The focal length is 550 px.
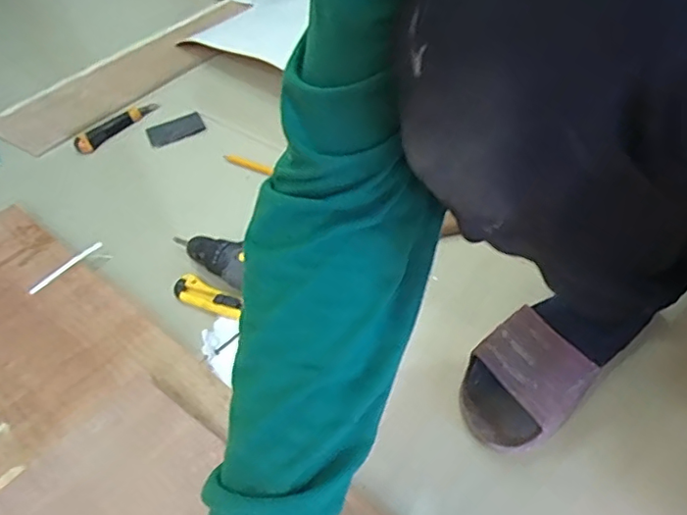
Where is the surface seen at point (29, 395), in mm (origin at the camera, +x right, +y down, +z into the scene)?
(-321, 143, 574)

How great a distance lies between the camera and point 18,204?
2.708ft

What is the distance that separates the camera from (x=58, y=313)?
643 millimetres

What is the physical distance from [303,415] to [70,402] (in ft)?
1.18

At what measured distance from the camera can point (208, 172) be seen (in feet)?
3.37

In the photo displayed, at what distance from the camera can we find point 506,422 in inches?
18.71

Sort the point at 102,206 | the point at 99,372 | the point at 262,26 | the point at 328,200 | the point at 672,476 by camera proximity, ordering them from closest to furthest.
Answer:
the point at 328,200 < the point at 672,476 < the point at 99,372 < the point at 102,206 < the point at 262,26

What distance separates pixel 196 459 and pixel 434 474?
20.6 centimetres

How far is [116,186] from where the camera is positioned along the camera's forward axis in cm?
90.5

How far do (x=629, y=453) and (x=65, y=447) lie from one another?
19.69 inches

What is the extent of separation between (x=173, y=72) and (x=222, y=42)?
149mm

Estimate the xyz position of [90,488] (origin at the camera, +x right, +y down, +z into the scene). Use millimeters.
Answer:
(-214, 196, 468)

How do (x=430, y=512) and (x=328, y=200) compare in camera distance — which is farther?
(x=430, y=512)

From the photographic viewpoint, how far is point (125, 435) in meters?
0.50

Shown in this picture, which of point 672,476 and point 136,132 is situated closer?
point 672,476

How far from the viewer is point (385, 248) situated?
328 millimetres

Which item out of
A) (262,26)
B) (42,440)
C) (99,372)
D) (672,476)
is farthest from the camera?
(262,26)

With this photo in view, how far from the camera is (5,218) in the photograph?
2.571ft

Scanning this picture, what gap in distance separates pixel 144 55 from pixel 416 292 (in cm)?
95.4

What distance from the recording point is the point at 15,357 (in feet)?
1.99

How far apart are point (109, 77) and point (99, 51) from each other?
1.73m

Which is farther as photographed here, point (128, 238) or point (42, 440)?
point (128, 238)

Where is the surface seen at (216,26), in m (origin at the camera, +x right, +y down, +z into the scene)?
(-0.269, -0.488, 1.205)
